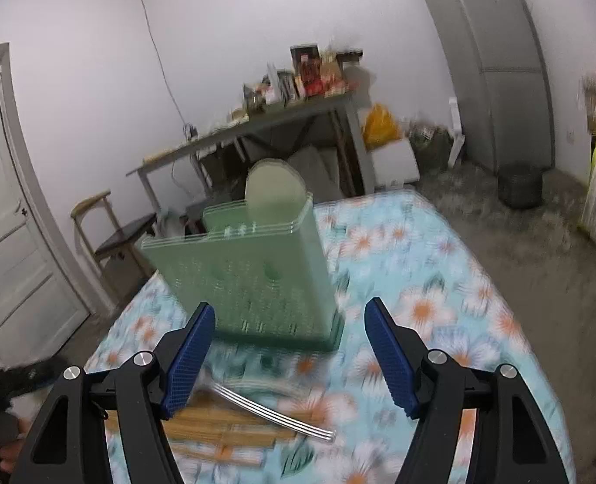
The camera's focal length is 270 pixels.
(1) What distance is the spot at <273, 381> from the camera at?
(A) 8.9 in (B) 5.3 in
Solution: (A) 8.9 in
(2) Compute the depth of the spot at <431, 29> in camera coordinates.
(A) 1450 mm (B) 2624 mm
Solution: (A) 1450 mm
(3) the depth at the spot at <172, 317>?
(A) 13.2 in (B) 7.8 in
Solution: (A) 13.2 in
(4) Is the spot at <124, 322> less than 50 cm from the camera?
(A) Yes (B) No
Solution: (A) Yes
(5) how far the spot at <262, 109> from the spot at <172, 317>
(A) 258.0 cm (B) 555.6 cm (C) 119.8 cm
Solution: (C) 119.8 cm
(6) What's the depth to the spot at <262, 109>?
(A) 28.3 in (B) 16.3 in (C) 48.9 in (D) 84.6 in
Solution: (C) 48.9 in
